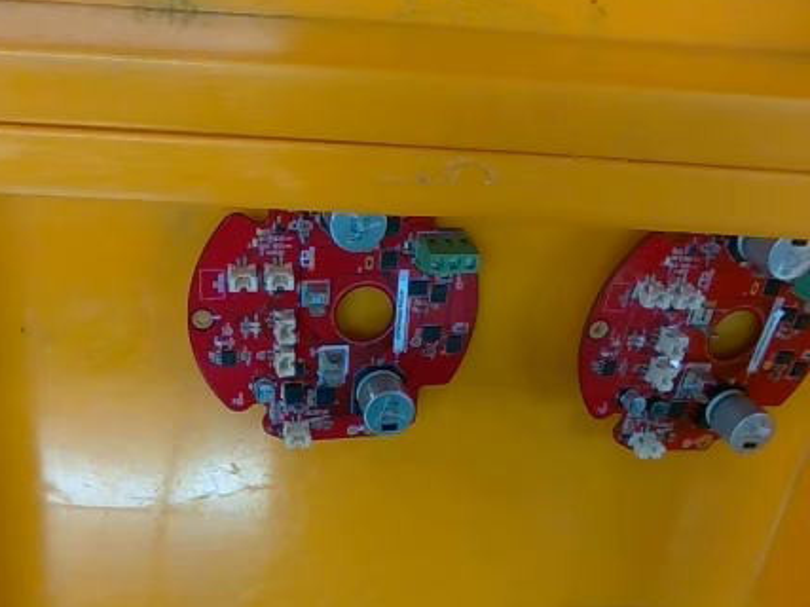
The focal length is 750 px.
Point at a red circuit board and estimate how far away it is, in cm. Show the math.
Location: (236, 348)
Opposite edges: (189, 321), (472, 333)
Span in the image = √((472 − 189)² + (333 − 321)²) = 283 px
True span ≈ 9.0 cm
Depth = focal length × true span ÷ span in the image = 750 × 9.0 ÷ 283 = 23.9 cm
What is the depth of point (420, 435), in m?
0.263
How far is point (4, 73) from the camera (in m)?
0.150
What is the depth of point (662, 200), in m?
0.163
